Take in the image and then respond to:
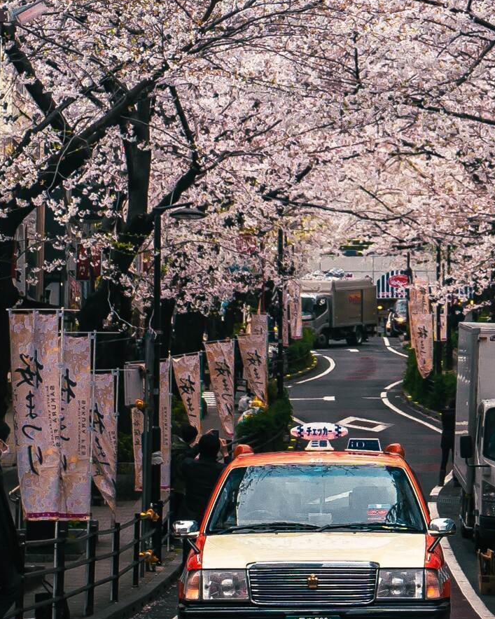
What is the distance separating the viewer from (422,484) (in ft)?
110

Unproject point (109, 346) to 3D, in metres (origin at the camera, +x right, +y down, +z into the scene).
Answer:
(-2.72, 0.72, 28.31)

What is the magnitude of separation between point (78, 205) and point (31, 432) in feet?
60.5

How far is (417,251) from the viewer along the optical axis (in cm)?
4454

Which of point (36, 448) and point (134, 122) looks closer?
point (36, 448)

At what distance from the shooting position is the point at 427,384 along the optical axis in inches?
1992

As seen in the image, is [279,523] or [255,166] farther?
[255,166]

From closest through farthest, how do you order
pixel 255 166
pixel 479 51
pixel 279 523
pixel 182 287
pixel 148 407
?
pixel 279 523 → pixel 479 51 → pixel 148 407 → pixel 255 166 → pixel 182 287

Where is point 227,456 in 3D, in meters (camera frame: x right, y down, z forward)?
(-0.40, 2.92, 28.48)

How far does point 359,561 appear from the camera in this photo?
31.4ft

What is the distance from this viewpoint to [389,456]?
11.4 meters

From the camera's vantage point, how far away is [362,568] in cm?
951

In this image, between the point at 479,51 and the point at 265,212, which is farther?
the point at 265,212

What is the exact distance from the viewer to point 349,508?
10.5m

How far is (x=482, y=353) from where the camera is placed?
79.0 ft

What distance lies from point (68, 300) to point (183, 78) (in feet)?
77.1

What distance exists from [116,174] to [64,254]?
869 centimetres

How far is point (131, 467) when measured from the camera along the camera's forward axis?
31.4m

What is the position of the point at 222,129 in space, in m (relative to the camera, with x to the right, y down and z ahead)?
(-0.46, -3.37, 26.67)

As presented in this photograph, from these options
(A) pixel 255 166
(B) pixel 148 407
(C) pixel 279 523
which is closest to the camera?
(C) pixel 279 523

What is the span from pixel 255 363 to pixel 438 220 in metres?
5.56

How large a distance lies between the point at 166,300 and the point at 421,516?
23.4 meters

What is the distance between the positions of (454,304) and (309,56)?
37.1 meters
